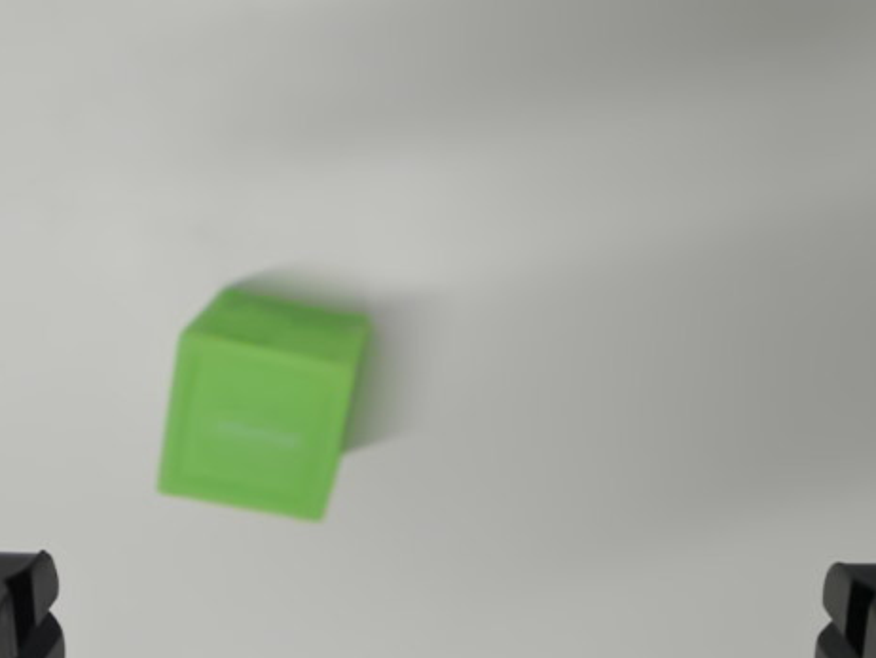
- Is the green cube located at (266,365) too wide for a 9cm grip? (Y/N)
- N
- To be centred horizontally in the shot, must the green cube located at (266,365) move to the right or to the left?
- right
